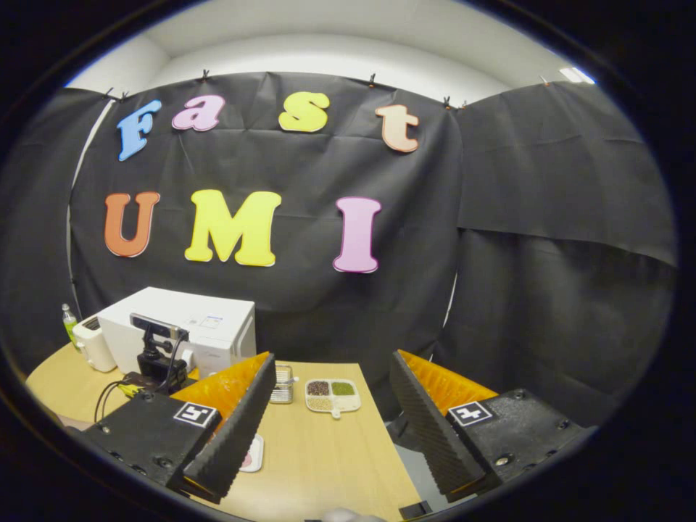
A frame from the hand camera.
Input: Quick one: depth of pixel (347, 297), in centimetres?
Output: Around 88.1 cm.
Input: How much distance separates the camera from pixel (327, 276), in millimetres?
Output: Around 853 mm.
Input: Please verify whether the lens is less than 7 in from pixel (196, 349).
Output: No.
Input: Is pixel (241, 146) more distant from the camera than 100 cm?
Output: No.
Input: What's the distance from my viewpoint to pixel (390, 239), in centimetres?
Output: Around 88.9 cm.
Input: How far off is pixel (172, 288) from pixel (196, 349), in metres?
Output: Around 0.485 m.
